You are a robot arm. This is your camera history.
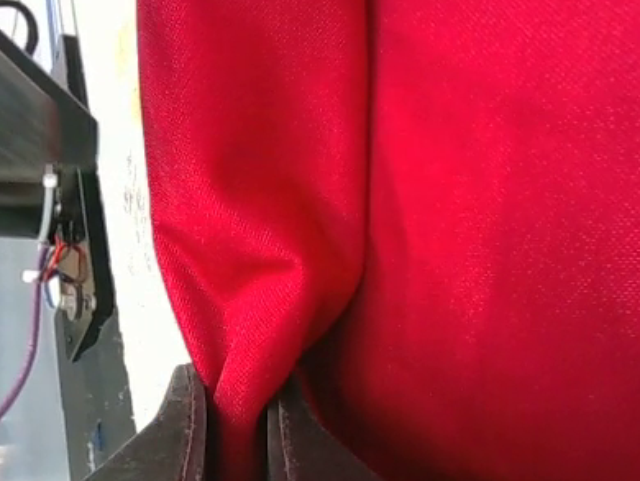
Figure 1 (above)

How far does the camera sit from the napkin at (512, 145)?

The napkin at (512, 145) appears at a camera distance of 10.6 centimetres.

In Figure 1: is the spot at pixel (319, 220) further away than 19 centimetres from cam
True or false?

False.

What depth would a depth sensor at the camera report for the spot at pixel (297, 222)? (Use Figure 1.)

The spot at pixel (297, 222) is at a depth of 12.5 centimetres.

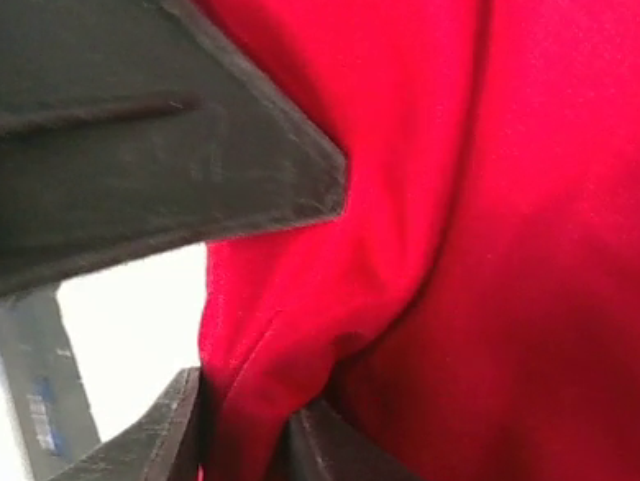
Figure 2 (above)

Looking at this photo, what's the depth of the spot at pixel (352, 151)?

The spot at pixel (352, 151) appears at a camera distance of 11.5 centimetres.

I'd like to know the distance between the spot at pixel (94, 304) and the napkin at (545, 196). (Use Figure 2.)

Going straight from the spot at pixel (94, 304) to the napkin at (545, 196) covers 18.2 centimetres.

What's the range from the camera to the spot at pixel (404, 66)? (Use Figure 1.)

The spot at pixel (404, 66) has a depth from the camera of 12.7 centimetres.

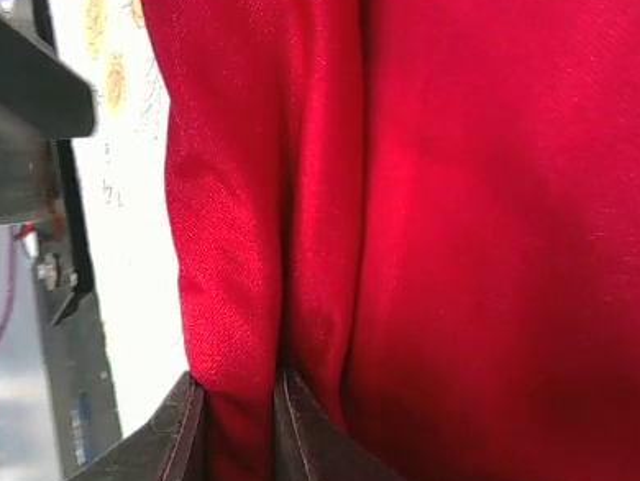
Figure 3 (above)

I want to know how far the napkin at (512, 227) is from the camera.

The napkin at (512, 227) lies at roughly 10.6 centimetres from the camera.

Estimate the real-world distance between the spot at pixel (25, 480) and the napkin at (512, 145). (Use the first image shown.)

Measured in 3D, the distance from the spot at pixel (25, 480) to the napkin at (512, 145) is 49.3 centimetres.

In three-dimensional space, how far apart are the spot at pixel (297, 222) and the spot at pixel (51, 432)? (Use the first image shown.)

The Euclidean distance from the spot at pixel (297, 222) to the spot at pixel (51, 432) measures 34.8 centimetres.

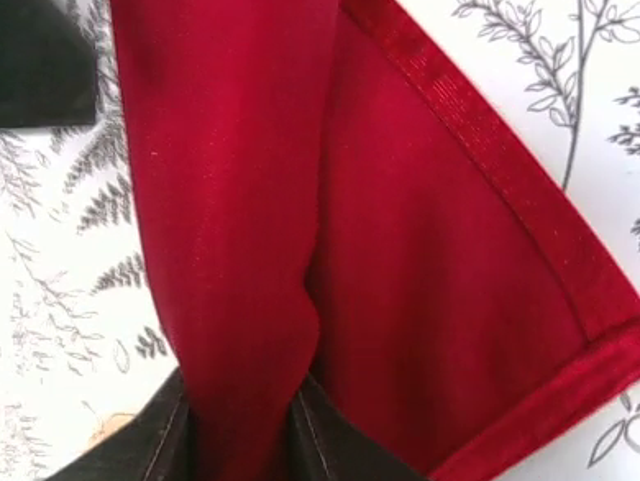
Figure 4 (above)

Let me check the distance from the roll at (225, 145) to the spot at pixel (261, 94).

Straight-line distance, the roll at (225, 145) to the spot at pixel (261, 94): 1.2 centimetres.

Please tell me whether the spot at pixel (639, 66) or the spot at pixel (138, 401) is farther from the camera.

Of the spot at pixel (639, 66) and the spot at pixel (138, 401), the one with the larger depth is the spot at pixel (138, 401).

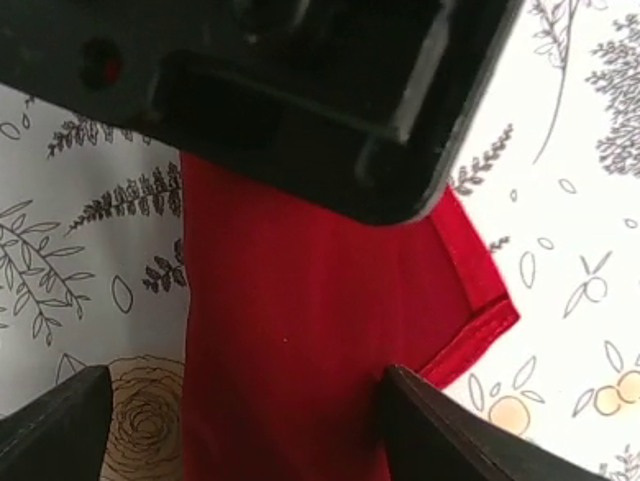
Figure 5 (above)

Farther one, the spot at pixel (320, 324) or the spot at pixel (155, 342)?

As for the spot at pixel (320, 324) and the spot at pixel (155, 342), the farther away is the spot at pixel (155, 342).

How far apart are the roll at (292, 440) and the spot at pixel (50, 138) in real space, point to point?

The segment joining the roll at (292, 440) and the spot at pixel (50, 138) has a length of 8.9 centimetres.

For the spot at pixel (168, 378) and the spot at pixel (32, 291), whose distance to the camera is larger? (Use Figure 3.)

Given the spot at pixel (168, 378) and the spot at pixel (32, 291), the farther one from the lens is the spot at pixel (32, 291).

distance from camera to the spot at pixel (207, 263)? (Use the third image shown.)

The spot at pixel (207, 263) appears at a camera distance of 12.7 centimetres.

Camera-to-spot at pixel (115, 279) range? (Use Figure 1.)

Relative to the camera, the spot at pixel (115, 279) sits at a depth of 28.4 centimetres.

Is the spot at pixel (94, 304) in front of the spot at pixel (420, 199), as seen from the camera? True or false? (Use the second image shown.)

False.

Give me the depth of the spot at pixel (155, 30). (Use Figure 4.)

The spot at pixel (155, 30) appears at a camera distance of 12.6 centimetres.

